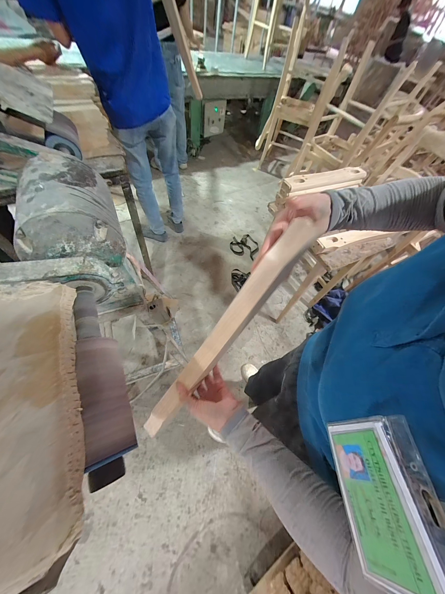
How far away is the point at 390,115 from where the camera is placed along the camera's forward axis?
1.757 metres

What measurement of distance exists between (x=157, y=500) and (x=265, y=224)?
2162mm

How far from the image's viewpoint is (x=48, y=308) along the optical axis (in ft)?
0.814

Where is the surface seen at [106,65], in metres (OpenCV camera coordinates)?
(-0.503, -1.001, 0.876)

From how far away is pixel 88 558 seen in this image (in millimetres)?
801

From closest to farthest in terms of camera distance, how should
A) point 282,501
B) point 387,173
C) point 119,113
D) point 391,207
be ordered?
point 282,501 < point 391,207 < point 119,113 < point 387,173

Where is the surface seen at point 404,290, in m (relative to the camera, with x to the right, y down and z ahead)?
(0.187, -0.006, 0.208)

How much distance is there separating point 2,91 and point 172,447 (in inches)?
53.91

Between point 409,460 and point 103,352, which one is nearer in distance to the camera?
point 409,460

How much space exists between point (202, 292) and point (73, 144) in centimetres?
105.3

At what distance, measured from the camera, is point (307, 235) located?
0.878 feet

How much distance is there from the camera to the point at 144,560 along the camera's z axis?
0.828m

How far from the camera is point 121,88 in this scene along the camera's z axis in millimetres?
955

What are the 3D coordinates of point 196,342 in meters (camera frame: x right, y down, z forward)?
(-0.164, 0.290, 1.296)

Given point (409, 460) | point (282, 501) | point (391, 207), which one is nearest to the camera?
point (409, 460)

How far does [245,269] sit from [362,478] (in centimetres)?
157.3

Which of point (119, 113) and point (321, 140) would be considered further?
point (321, 140)

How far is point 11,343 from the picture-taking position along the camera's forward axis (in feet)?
0.716

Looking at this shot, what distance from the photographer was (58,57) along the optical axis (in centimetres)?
102.4

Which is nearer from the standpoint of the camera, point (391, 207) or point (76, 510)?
point (76, 510)

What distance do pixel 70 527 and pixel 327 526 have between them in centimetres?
27.1

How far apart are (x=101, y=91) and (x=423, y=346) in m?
1.544

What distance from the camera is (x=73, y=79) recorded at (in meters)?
0.945
